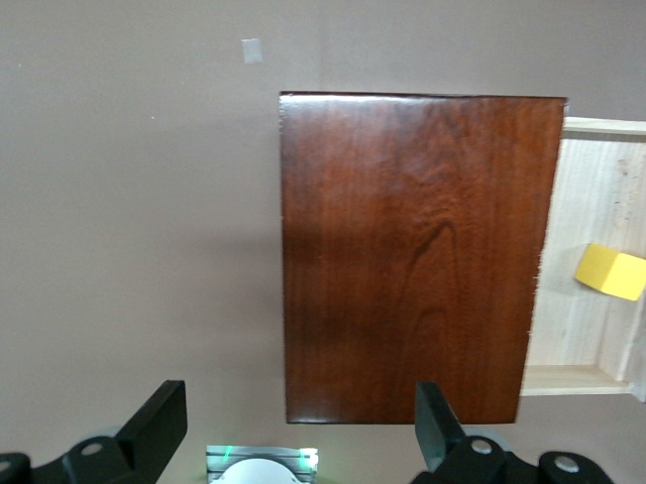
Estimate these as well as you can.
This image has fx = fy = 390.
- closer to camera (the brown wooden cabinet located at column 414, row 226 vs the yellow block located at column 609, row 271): brown wooden cabinet
